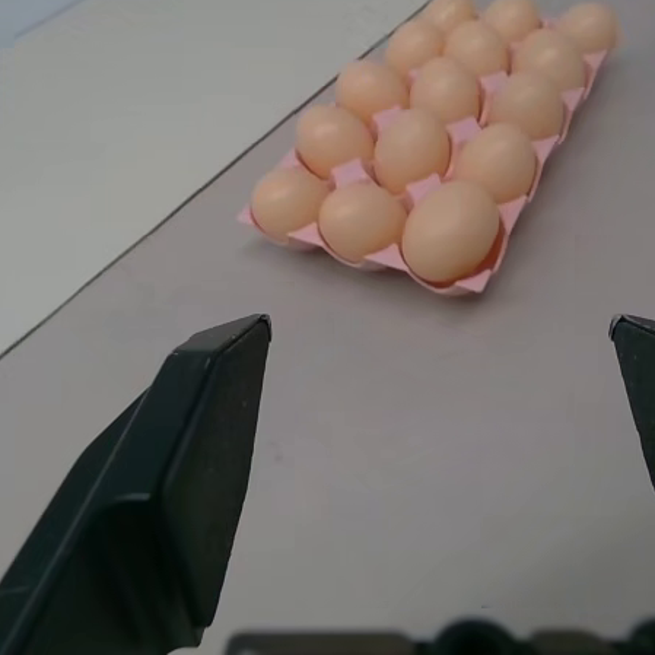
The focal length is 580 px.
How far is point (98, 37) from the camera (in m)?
0.53
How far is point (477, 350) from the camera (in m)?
0.25
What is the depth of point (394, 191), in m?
0.29
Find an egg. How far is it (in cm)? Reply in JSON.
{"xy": [451, 228], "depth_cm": 25.0}
